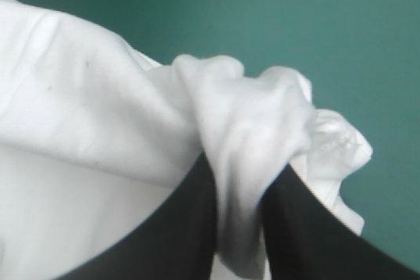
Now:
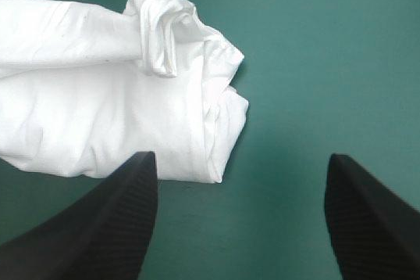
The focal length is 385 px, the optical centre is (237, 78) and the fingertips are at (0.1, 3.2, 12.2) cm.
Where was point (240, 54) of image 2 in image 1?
[365, 147]
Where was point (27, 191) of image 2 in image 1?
out of view
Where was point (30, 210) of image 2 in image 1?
out of view
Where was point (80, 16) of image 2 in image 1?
[78, 55]
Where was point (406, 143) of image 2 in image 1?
out of view
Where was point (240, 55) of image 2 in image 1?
[366, 151]
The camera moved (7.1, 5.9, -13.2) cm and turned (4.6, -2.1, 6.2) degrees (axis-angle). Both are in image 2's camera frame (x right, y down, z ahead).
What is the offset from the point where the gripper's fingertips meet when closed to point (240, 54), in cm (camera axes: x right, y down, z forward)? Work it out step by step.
In image 1: (365, 147)
Lens distortion: small
With the camera's turn undone = (365, 147) rotated by (-4.6, 2.1, -6.2) degrees = (392, 165)
Parallax in x = 392 − 240 = 152 px
Pixels from centre = 392 − 237 = 155 px
Depth = (focal length × move right − pixels from centre × move ahead) / parallax = (385 × 7.1 − 155 × (-13.2)) / 152 = (2733.5 − (-2046)) / 152 = 4779.5 / 152 = 31.4 cm
Right of the camera = (x − centre x) × depth / focal length = (240 − 237) × 31.4 / 385 = 0.2 cm
Down from the camera = (y − centre y) × depth / focal length = (54 − 78) × 31.4 / 385 = -2.0 cm
Offset = (right, down, depth) − fingertips = (0.2, -2.0, 31.4) − (0.1, 3.2, 12.2) = (0.1, -5.2, 19.2) cm
Would closing now pinch that exact spot? no
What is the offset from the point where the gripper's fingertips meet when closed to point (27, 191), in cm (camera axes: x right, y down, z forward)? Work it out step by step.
In image 1: out of view, so can't triangulate
Estimated depth ≈ 31.6 cm
Right of the camera ≈ -17.0 cm
Down from the camera ≈ 9.1 cm
Offset = (right, down, depth) − fingertips = (-17.0, 9.1, 31.6) − (0.1, 3.2, 12.2) = (-17.1, 5.9, 19.4) cm
Would closing now pinch that exact spot? no
